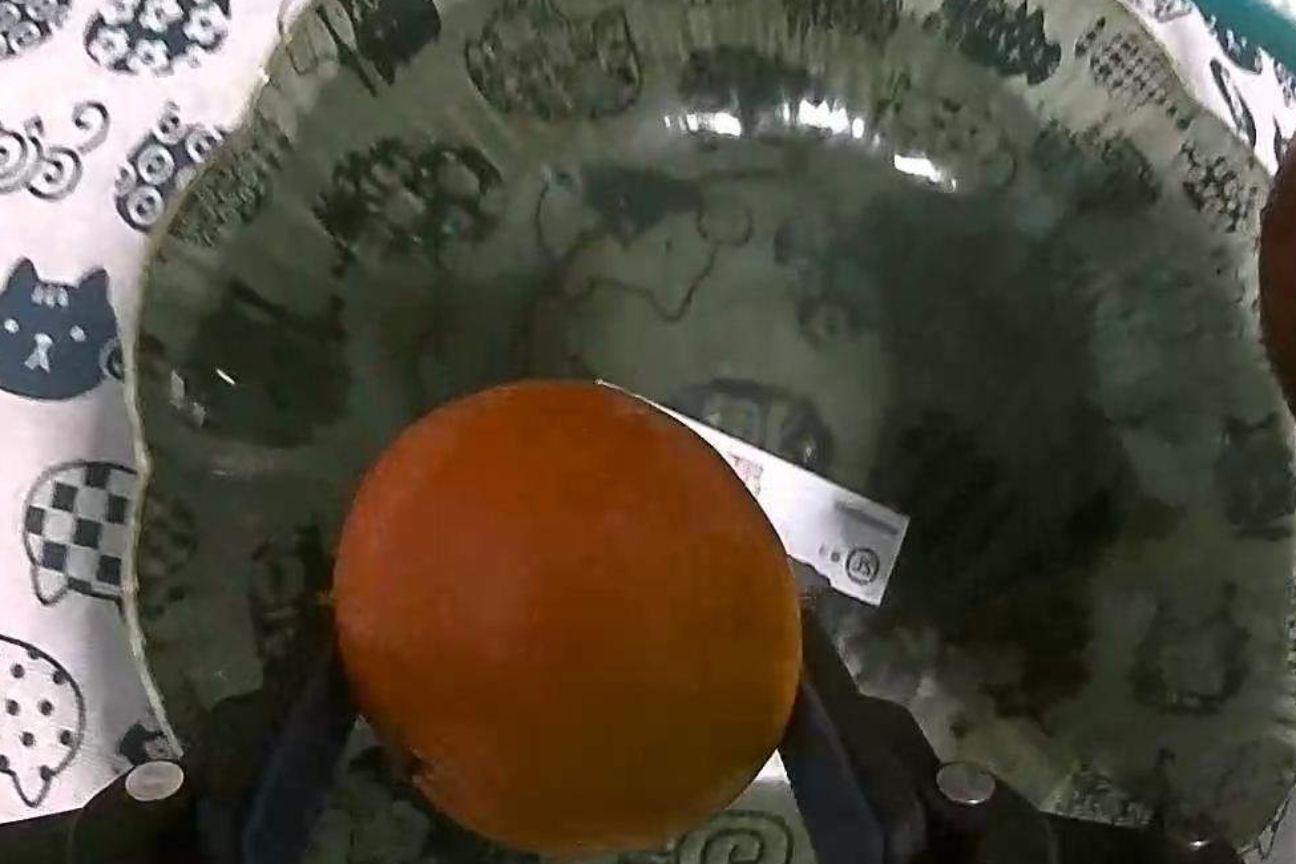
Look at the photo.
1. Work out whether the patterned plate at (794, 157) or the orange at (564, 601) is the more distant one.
The patterned plate.
